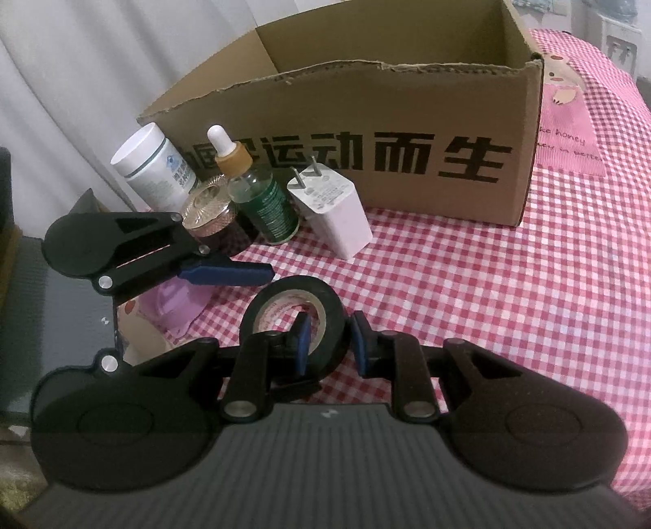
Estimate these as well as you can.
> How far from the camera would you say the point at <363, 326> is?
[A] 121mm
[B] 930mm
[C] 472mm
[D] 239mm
[A] 121mm
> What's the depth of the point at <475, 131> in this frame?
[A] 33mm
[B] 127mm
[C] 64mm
[B] 127mm
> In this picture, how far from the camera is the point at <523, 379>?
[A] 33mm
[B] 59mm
[B] 59mm
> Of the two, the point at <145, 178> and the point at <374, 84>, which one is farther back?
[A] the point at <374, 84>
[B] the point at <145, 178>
[B] the point at <145, 178>
